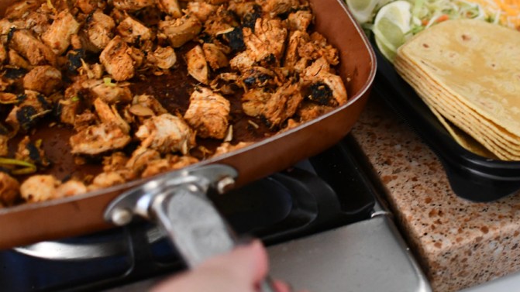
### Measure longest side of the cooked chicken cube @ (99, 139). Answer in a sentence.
From one end to the other, the cooked chicken cube @ (99, 139) is roughly 2.8 centimeters.

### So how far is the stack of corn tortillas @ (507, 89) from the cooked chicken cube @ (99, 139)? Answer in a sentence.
The cooked chicken cube @ (99, 139) lies at a distance from the stack of corn tortillas @ (507, 89) of about 20.9 centimeters.

